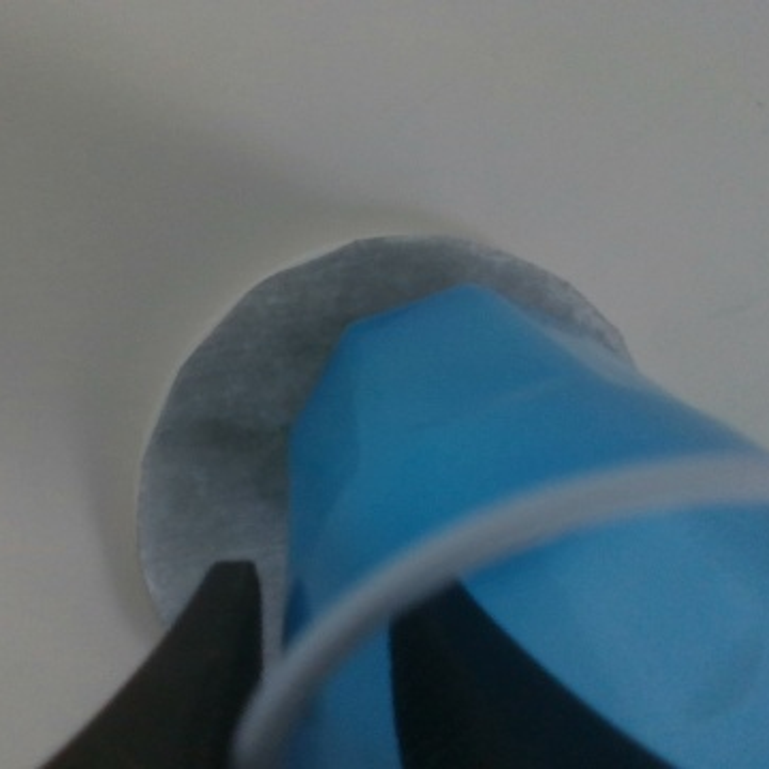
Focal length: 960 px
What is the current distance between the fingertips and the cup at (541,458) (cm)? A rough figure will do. 6
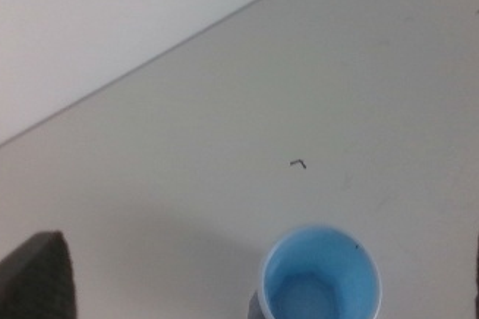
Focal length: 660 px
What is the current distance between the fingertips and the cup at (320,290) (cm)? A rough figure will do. 36
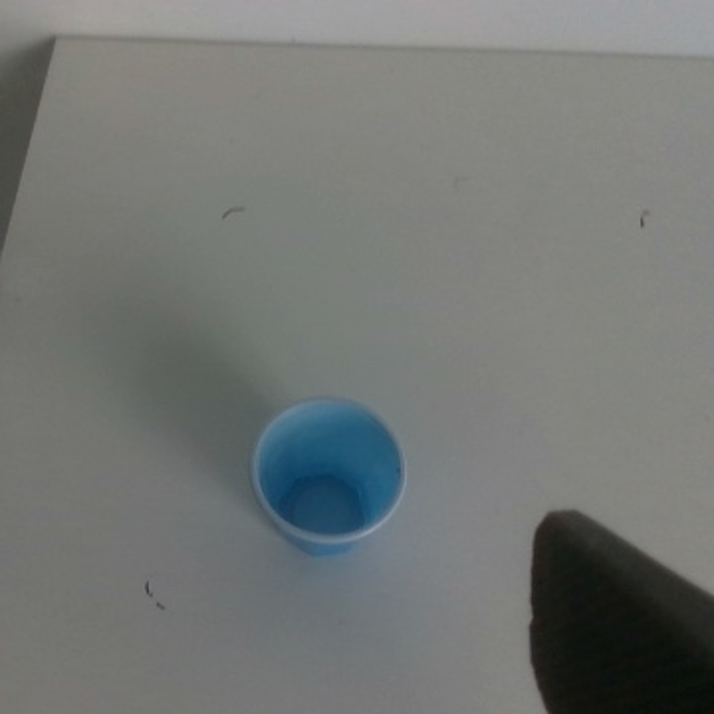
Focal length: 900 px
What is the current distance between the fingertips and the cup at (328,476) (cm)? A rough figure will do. 37
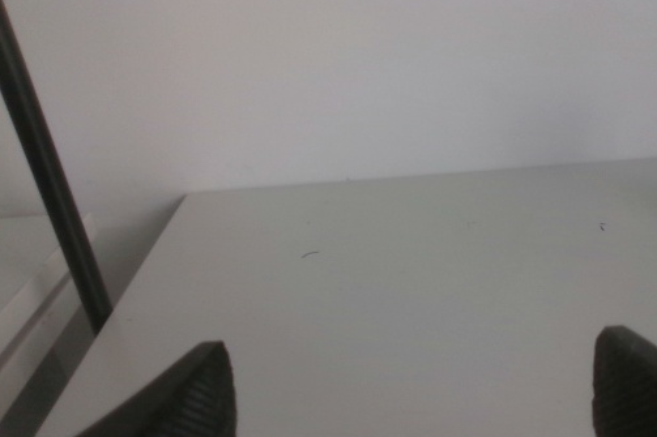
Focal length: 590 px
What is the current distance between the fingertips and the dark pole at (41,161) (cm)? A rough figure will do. 39
